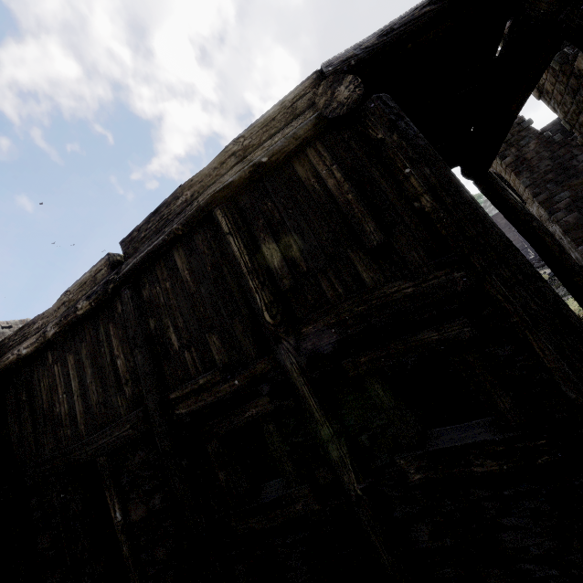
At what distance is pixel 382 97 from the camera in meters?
3.37

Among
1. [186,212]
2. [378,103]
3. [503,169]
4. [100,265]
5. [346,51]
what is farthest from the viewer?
[503,169]

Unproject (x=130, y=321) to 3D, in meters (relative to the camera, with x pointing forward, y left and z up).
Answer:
(4.91, 2.71, -0.49)

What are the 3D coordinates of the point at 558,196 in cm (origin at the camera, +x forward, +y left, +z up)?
(1580, -1443, 517)

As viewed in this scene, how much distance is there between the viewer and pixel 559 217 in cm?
1578

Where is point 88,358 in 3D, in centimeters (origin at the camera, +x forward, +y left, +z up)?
(554, 386, -127)

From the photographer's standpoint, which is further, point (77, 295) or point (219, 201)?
point (77, 295)

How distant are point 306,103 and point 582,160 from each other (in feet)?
63.9

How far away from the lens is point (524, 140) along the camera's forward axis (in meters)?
16.6

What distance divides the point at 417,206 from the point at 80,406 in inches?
259

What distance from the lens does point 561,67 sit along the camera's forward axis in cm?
878

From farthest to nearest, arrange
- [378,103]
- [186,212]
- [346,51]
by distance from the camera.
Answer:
1. [186,212]
2. [346,51]
3. [378,103]

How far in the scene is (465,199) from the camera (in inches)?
117

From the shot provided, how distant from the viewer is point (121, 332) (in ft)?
16.9

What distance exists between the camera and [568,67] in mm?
8531

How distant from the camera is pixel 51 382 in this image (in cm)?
600

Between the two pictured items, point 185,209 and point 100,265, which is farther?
point 100,265

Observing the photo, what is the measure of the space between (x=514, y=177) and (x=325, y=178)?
761 inches

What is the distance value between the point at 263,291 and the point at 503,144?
801 inches

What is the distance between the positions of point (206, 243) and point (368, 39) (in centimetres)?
331

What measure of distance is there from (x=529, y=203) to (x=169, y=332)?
2170 centimetres

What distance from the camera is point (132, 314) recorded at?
16.1 feet
